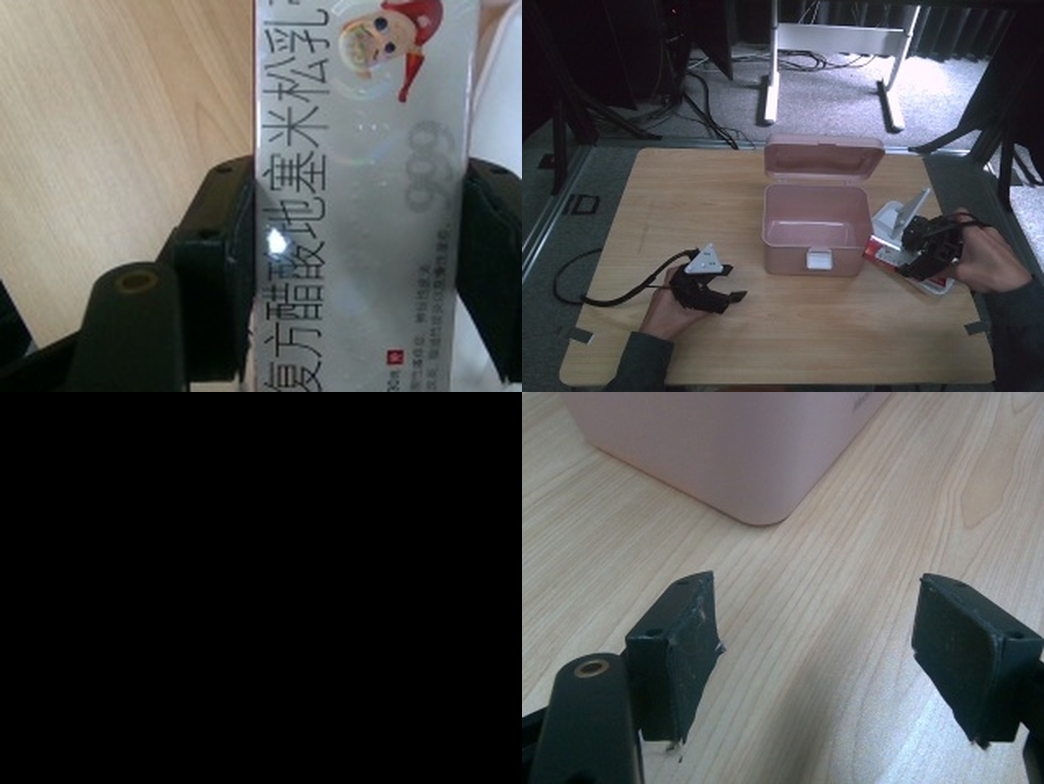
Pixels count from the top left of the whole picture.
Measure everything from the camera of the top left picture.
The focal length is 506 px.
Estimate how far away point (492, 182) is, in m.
0.089
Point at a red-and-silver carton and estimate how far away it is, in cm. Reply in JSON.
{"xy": [360, 165], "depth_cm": 9.2}
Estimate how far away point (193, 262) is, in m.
0.073
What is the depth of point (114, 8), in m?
0.252
